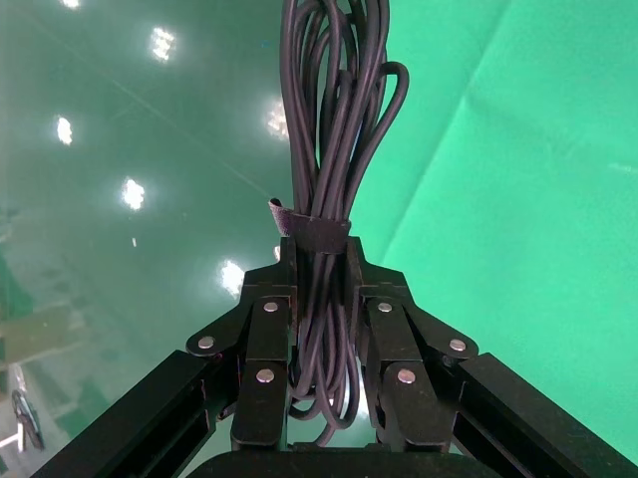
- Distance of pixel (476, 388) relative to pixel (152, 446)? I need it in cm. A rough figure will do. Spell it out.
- Seven centimetres.
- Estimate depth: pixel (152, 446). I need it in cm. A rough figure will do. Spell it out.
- Eight centimetres.
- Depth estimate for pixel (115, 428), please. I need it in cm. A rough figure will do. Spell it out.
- Eight centimetres.
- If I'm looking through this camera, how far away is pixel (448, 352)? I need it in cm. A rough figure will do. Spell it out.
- Eleven centimetres.
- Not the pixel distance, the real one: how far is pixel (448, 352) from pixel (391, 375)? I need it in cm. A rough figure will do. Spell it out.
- Two centimetres.
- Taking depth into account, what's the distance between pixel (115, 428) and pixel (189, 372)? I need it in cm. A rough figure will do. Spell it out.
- Two centimetres.
